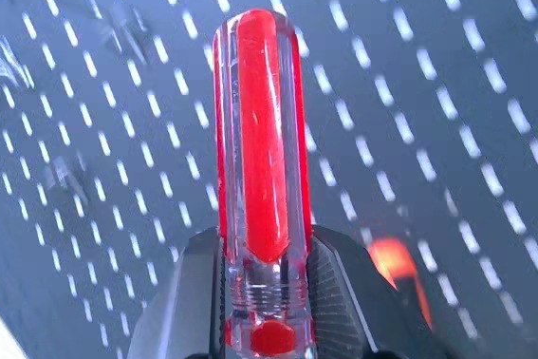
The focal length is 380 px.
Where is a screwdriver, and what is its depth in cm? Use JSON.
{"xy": [263, 167], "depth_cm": 8.9}
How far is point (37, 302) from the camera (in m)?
0.26
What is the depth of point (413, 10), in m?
0.17
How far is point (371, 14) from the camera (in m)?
0.17
